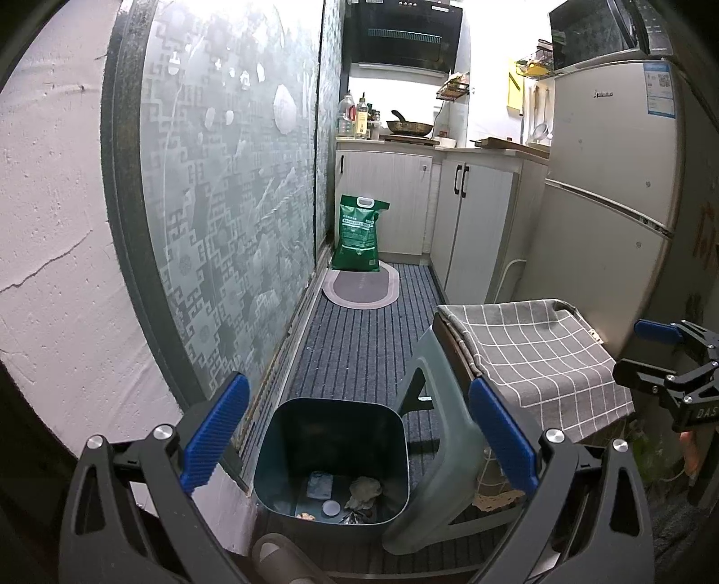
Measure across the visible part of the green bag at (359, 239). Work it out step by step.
Physical size ≈ 41.9 cm
Endpoints: (356, 270), (365, 197)
Apparent size = √((365 − 356)² + (270 − 197)²) = 74 px
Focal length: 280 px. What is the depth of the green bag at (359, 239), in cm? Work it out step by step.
Distance from the camera = focal length × physical size ÷ apparent size = 280 × 41.9 ÷ 74 = 158.5 cm
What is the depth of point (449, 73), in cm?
137.8
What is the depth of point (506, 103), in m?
1.11
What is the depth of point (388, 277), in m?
1.52
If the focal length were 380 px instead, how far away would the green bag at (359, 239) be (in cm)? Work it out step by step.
Distance from the camera = focal length × physical size ÷ apparent size = 380 × 41.9 ÷ 74 = 215.2 cm
